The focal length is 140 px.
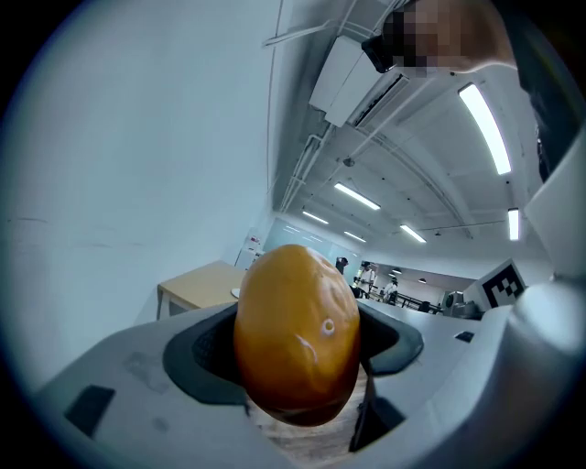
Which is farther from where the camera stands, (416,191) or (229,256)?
(416,191)

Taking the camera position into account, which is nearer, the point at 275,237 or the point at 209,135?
the point at 209,135

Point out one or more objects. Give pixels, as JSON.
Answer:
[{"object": "orange fruit", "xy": [298, 334]}]

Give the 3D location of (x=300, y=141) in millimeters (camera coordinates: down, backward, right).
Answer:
(-1949, -2598, 119)

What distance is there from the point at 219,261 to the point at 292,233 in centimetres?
403.5

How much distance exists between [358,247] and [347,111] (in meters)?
5.108

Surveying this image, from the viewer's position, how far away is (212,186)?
709 mm

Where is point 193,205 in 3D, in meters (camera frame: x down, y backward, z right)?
(-0.144, -0.605, -0.514)

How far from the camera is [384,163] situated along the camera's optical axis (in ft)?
7.762

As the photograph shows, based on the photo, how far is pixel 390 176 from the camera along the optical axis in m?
2.611

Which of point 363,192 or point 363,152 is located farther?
point 363,192

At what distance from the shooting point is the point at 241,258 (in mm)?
2450

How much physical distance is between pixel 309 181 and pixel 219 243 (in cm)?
395.0

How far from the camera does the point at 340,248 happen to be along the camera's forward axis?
539.1cm

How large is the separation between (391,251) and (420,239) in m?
2.340

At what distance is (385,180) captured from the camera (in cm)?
285.1

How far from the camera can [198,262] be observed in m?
0.886

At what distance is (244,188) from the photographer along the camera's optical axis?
4.258 ft
